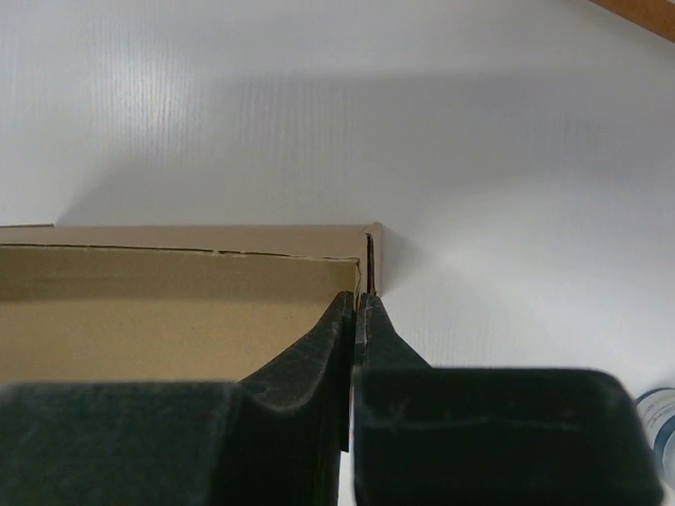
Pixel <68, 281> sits 21cm from the camera.
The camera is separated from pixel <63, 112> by 37cm.
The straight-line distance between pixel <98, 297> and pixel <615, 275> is 34cm.
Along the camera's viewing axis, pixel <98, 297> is 21cm out.
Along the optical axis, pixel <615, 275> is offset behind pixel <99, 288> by 13cm.
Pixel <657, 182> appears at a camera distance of 33cm.
